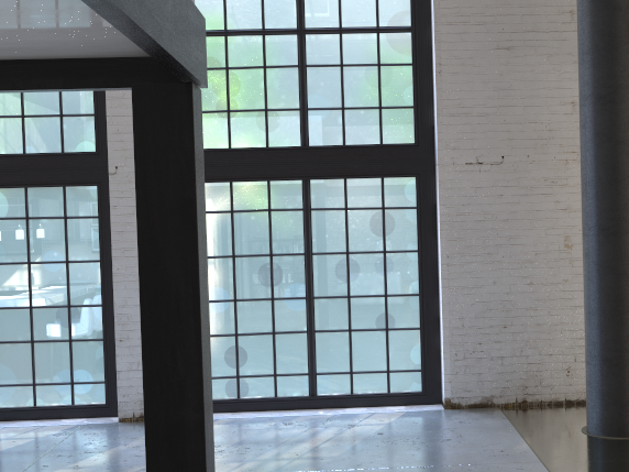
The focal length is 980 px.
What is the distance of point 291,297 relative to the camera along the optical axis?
9.40 m

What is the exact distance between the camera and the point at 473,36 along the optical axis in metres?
8.98

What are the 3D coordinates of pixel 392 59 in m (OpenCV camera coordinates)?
(0.74, -1.68, 9.33)

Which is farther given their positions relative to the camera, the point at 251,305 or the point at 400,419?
the point at 251,305

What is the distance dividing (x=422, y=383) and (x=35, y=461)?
11.7 feet

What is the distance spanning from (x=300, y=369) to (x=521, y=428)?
7.62 ft

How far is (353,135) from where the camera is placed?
30.7ft

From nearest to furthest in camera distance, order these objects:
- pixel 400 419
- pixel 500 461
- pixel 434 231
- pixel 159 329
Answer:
pixel 159 329 → pixel 500 461 → pixel 400 419 → pixel 434 231

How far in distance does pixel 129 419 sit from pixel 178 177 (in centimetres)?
696

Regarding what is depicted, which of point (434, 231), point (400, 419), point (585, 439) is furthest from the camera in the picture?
point (434, 231)

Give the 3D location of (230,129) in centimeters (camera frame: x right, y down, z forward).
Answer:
(-79, -101, 940)

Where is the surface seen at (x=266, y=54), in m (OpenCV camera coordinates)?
(-0.45, -1.73, 9.37)

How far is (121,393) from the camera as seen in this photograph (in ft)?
30.1

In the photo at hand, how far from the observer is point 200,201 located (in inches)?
105

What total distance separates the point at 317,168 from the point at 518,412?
295 cm

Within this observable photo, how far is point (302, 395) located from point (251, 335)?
2.52 ft

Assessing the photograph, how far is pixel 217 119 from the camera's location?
370 inches

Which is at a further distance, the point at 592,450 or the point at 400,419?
the point at 400,419

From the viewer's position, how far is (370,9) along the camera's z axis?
30.6 ft

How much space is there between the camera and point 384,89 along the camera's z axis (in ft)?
30.6

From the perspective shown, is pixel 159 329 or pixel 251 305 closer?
pixel 159 329

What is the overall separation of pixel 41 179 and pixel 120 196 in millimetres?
849

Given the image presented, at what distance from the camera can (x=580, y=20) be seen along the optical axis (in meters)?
7.74
